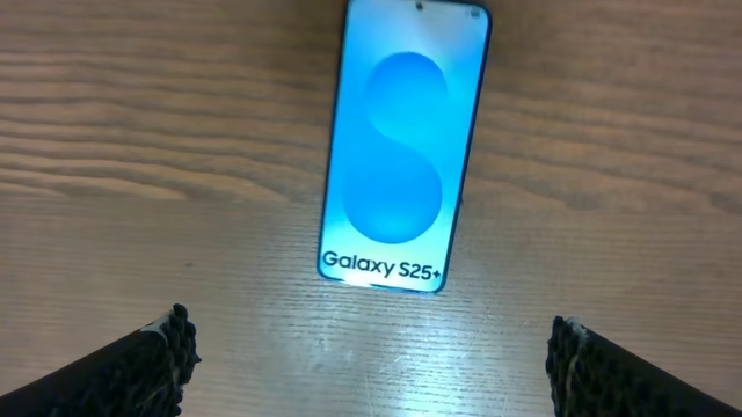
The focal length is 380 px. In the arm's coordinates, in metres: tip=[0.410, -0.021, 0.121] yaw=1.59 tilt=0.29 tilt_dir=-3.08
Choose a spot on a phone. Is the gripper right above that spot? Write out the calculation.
Phone: pixel (413, 52)
Spot straight below the gripper: (375, 235)
Gap right in the picture ≈ 0.019 m
Gap up in the picture ≈ 0.097 m
Picture right, in the arm's axes = (cos(yaw), sin(yaw)) = (cos(1.59), sin(1.59)) = (-0.019, 1.000)
Picture up, in the arm's axes = (-sin(yaw), cos(yaw)) = (-1.000, -0.019)
Move = gap right × picture right + gap up × picture up = 0.019 × (-0.019, 1.000) + 0.097 × (-1.000, -0.019) = (-0.097, 0.017) m
Goal = tip + move = (0.410, -0.021) + (-0.097, 0.017) = (0.313, -0.004) m
Length of the move = √((-0.097)² + 0.017²) = 0.098 m
Lined up (within 0.02 m)? 0.098 ≥ 0.02, so no
